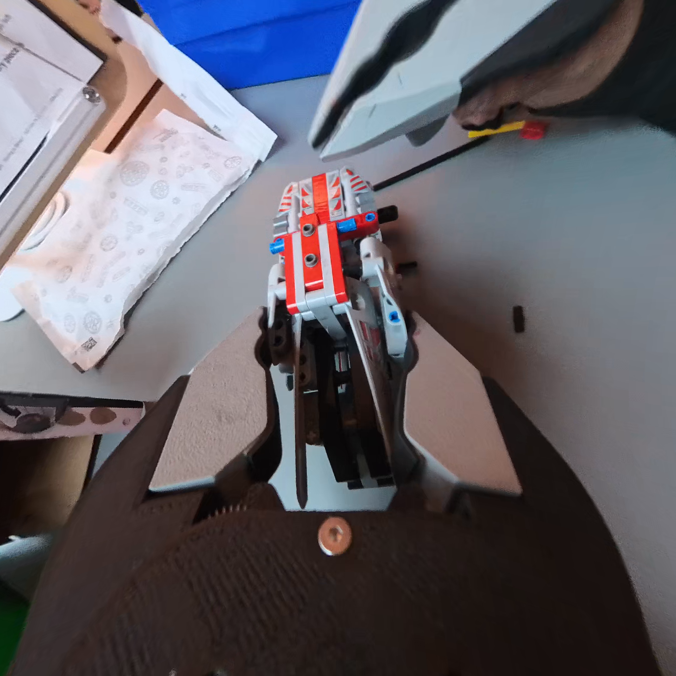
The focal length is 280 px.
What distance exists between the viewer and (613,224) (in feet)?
0.59

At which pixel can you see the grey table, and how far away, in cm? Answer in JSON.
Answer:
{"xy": [548, 256], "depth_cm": 18.3}

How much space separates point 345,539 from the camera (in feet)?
0.17

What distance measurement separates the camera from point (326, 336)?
0.445 ft

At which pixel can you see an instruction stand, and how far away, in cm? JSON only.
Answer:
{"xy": [36, 91], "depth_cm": 24.1}

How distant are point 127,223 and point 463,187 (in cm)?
30.5

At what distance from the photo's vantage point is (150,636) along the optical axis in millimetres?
40

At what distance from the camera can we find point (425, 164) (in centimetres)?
22.7

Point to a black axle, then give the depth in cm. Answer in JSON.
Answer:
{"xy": [428, 164], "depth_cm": 22.7}

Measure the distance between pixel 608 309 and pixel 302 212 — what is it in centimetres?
18.4

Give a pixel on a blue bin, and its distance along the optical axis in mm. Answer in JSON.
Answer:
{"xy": [256, 36], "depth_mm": 277}

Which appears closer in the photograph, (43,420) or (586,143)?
(43,420)

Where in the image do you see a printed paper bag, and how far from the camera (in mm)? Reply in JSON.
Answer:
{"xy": [128, 234], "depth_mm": 273}

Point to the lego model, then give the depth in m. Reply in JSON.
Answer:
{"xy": [318, 256], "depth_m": 0.116}

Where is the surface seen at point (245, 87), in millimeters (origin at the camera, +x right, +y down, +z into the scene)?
(-109, -293, 332)

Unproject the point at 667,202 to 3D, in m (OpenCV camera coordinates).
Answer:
(0.203, -0.084, 0.175)

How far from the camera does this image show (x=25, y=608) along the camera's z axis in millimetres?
191

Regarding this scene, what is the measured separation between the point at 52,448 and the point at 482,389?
1.047 ft

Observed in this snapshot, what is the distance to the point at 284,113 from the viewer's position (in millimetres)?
298

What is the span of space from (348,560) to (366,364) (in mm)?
66

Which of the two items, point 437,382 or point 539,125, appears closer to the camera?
point 437,382

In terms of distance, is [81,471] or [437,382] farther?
[81,471]

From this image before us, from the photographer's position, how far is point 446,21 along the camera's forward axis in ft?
0.36
